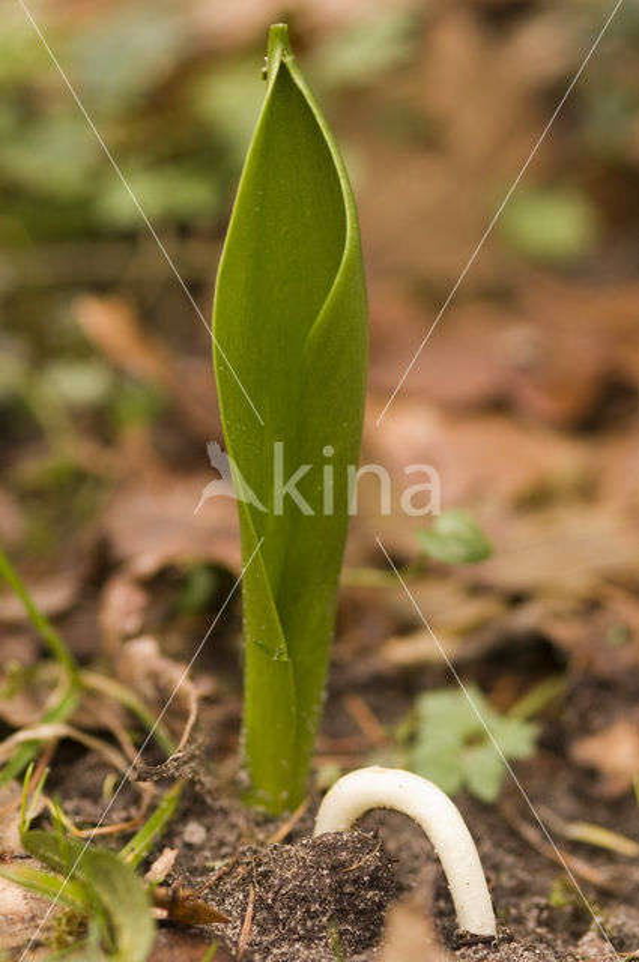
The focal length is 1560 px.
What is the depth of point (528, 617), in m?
0.282
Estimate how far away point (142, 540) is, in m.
0.288
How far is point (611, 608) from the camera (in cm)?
28.3
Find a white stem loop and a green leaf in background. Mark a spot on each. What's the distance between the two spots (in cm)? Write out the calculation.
White stem loop: at (432, 824), depth: about 19.7 cm
Green leaf in background: at (292, 403), depth: about 20.0 cm
Offset across the image: about 5.6 cm
Depth offset = 20.0 - 19.7 = 0.3 cm
Straight-line distance = sqrt(offset across the image^2 + depth offset^2) = sqrt(5.6^2 + 0.3^2) = 5.6 cm
